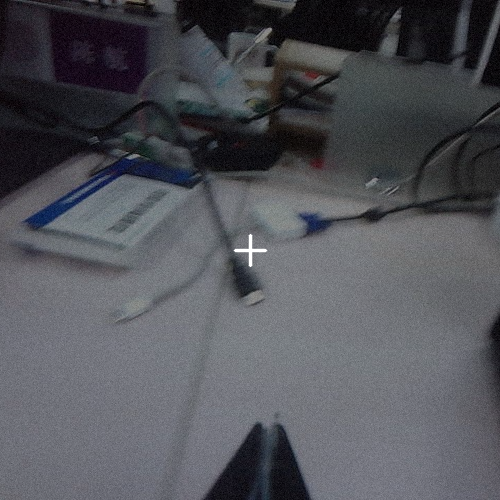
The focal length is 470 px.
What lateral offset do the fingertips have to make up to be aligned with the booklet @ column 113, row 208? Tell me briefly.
About 0.181 meters to the left.
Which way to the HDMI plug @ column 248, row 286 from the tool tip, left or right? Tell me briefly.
The HDMI plug @ column 248, row 286? left.
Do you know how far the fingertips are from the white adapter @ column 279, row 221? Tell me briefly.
That's about 0.408 meters.
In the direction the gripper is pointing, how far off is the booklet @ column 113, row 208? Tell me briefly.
Looks like 0.338 meters.
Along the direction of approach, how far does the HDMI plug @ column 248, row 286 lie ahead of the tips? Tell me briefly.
0.264 meters along the approach axis.
